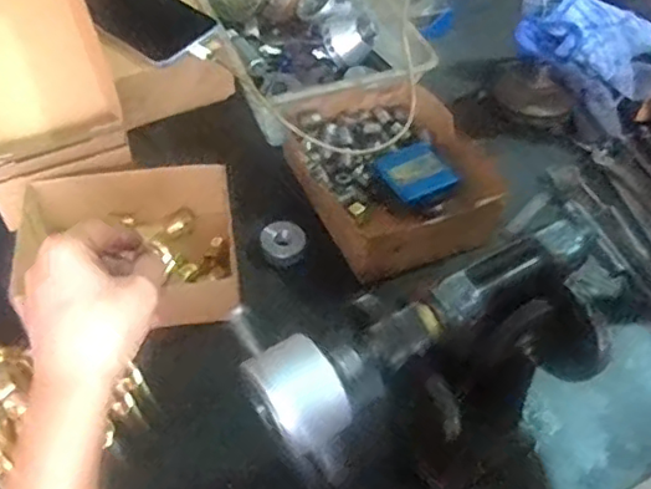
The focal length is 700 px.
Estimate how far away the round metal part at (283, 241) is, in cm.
56.5
